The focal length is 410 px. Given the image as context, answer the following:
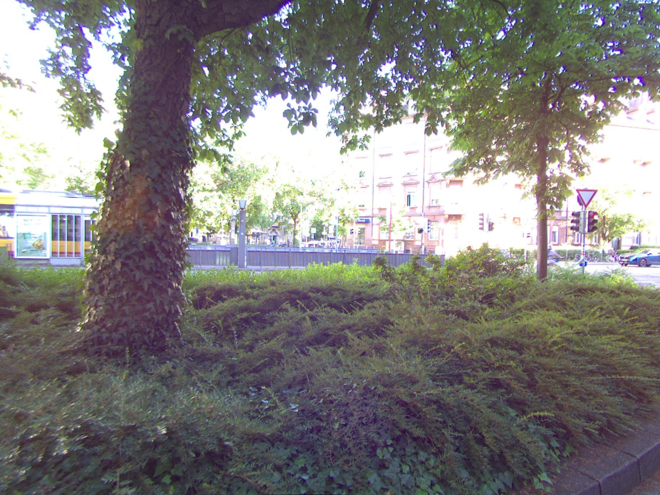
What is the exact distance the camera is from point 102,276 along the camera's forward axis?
126 inches

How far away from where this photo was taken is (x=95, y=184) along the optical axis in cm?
345

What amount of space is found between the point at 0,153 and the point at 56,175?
433cm

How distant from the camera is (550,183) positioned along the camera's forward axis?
32.5 feet

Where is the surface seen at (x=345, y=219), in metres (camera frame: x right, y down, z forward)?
(1.98, -3.52, 52.68)

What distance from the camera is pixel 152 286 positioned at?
3.36 metres

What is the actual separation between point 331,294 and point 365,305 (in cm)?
61

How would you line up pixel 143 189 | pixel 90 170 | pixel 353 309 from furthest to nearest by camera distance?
pixel 353 309, pixel 90 170, pixel 143 189

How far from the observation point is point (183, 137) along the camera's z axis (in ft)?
12.1

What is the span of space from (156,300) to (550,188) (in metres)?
9.48

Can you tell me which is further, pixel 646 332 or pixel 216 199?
pixel 216 199

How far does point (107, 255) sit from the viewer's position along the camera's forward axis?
10.5 ft

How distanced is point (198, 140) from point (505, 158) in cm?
737

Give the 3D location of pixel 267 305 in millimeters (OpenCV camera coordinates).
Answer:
(-779, 693, 4999)

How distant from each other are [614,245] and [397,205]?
77.0 feet

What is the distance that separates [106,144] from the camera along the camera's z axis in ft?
11.3

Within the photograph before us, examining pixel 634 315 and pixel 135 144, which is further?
pixel 634 315

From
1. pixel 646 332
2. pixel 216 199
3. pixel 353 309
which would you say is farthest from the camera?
pixel 216 199

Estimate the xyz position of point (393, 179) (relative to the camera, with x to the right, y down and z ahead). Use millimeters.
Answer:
(7603, -7932, 49847)

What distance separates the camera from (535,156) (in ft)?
33.0

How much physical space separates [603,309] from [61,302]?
6758mm

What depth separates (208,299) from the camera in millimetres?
5669

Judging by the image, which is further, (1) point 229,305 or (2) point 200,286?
(2) point 200,286
